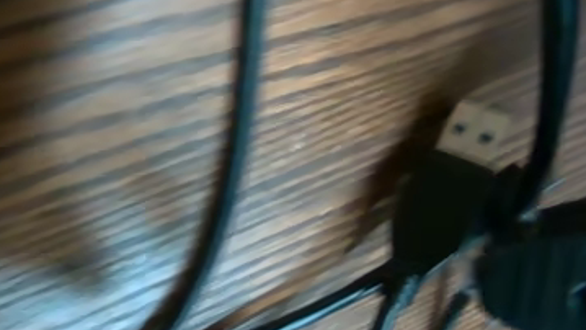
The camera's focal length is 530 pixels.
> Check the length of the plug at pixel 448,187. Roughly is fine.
roughly 0.04 metres
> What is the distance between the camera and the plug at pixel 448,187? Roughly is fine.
roughly 0.11 metres
